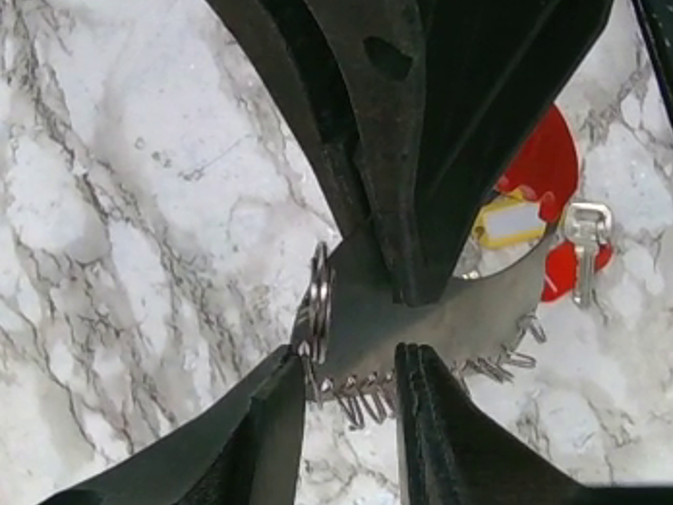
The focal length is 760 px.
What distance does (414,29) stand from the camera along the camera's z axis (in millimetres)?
108

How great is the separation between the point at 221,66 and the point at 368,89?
1.017 feet

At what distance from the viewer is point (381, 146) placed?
13.5 cm

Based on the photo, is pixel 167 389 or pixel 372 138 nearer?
pixel 372 138

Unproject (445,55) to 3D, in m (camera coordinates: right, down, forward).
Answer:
(0.020, -0.036, 0.138)

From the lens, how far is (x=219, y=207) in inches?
16.19

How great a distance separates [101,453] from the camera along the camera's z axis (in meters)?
0.410

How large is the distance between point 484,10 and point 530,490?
0.311 feet

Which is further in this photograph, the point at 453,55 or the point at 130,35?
the point at 130,35

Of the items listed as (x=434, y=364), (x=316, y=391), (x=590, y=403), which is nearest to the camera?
(x=434, y=364)

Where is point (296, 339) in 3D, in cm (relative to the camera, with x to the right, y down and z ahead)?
(-0.8, 1.8, 15.9)

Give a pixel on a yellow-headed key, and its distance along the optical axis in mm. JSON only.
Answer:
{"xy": [511, 223], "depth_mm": 383}

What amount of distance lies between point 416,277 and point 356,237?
0.68 inches

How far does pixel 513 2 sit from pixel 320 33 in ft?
0.119

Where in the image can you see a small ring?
(318,306)

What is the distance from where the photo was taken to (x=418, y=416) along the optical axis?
0.341ft

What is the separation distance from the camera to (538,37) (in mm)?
149

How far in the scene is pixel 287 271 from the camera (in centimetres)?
40.2

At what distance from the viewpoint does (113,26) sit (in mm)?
430
